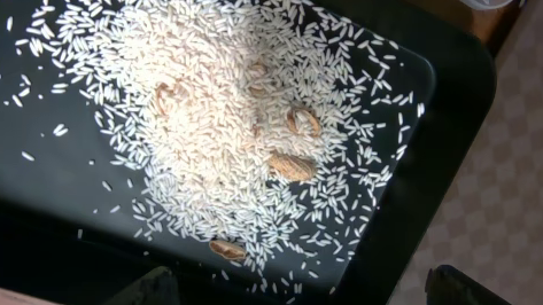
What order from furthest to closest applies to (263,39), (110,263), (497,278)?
(497,278) → (110,263) → (263,39)

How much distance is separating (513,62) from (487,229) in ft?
0.34

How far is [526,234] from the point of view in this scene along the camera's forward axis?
0.22m

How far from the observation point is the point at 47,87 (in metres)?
0.19

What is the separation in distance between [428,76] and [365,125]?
0.04 metres

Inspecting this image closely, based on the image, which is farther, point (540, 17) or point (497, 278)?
point (497, 278)

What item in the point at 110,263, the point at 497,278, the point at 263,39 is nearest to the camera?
the point at 263,39

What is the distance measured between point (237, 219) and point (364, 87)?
0.10m

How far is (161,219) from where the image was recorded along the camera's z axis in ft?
0.69

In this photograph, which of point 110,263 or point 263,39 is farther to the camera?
point 110,263

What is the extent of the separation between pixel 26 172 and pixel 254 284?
13.7 cm

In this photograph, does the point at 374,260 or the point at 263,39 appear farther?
the point at 374,260

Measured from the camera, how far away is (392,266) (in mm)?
194

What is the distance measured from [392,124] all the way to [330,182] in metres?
0.05

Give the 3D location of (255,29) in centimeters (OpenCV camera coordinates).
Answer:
(-0.8, -6.2, 18.8)

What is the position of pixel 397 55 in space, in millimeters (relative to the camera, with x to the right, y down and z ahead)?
(68, -52, 197)

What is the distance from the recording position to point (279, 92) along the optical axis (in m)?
0.20

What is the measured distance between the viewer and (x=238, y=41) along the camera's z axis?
18.9 cm

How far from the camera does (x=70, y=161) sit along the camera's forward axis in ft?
0.66

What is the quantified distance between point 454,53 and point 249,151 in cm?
11.5

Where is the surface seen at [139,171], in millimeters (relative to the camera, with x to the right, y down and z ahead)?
(-69, 10, 203)

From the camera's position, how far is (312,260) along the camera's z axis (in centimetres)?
22.2

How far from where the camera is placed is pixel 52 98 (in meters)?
0.19
